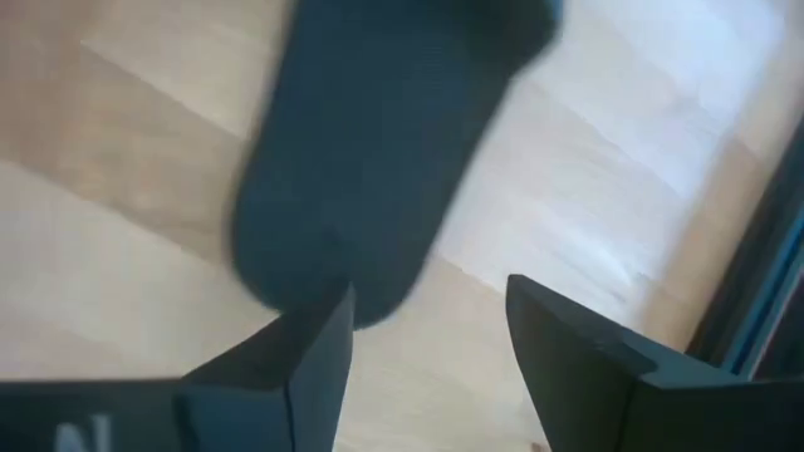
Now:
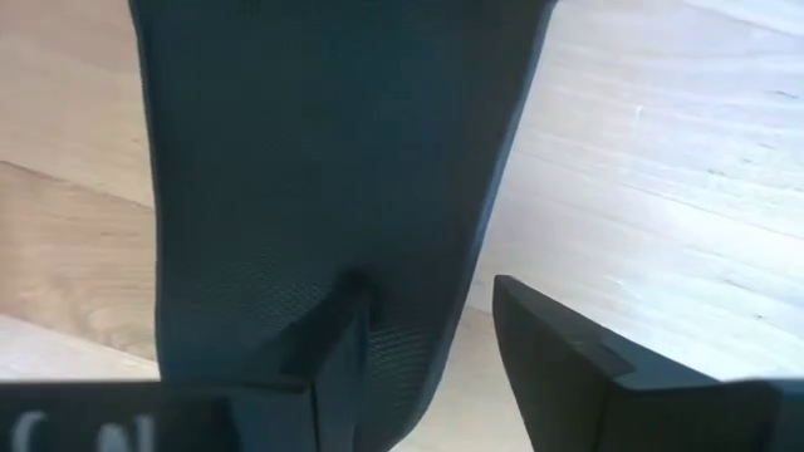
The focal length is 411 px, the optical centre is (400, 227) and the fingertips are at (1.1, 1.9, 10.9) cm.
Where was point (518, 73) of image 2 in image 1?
[486, 116]
